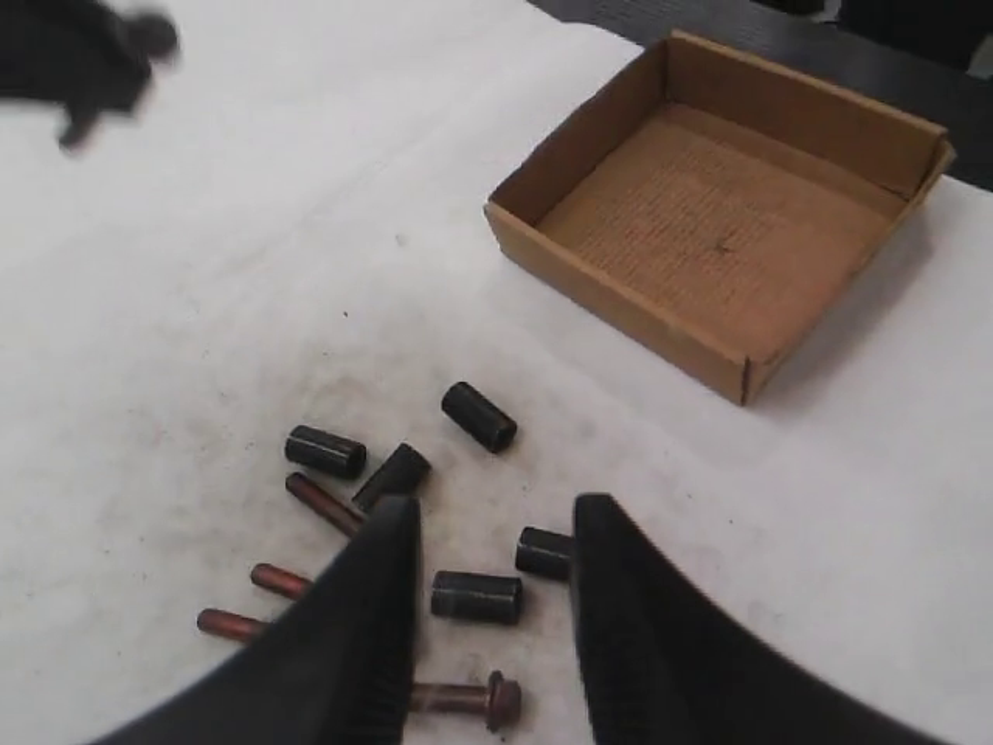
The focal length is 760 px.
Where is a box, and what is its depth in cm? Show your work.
Position in the image: (731, 218)
Edges: (603, 319), (812, 76)
Size in the image = sqrt((812 - 603)^2 + (319 - 76)^2) = 321 px
True size ≈ 15.9 cm
Depth = focal length * true size / size in the image = 760 * 15.9 / 321 = 37.6 cm
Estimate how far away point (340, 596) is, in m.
0.085
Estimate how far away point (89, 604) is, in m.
0.341
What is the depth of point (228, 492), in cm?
35.9
